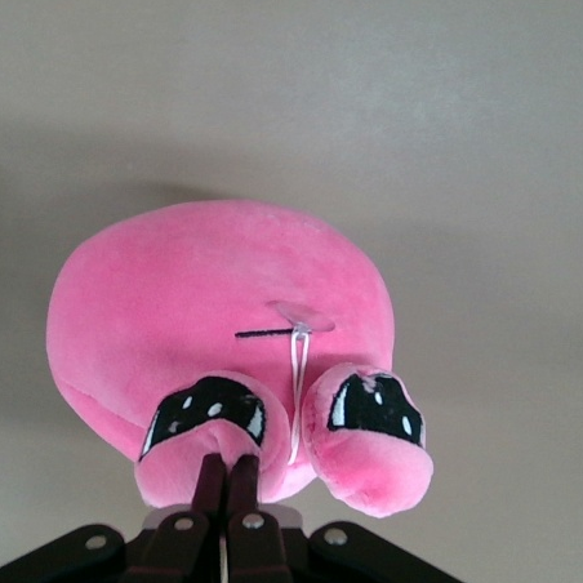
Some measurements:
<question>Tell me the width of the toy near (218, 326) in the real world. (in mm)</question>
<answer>157mm</answer>
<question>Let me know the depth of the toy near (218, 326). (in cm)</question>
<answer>21.6cm</answer>
